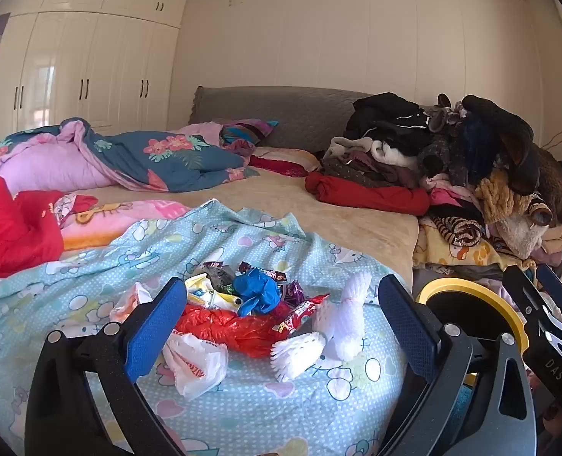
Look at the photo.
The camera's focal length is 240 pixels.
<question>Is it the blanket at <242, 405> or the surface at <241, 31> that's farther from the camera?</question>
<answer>The surface at <241, 31>.</answer>
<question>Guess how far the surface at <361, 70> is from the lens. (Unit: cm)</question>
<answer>143.8 cm or so.</answer>
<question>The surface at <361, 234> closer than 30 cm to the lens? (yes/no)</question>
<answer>no</answer>
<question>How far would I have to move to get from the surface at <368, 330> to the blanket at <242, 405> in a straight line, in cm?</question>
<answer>Roughly 21.1 cm in a straight line.</answer>
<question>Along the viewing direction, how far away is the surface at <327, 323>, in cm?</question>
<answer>Approximately 27.9 cm.</answer>
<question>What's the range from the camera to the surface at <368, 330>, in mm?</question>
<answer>I'd say 312 mm.</answer>
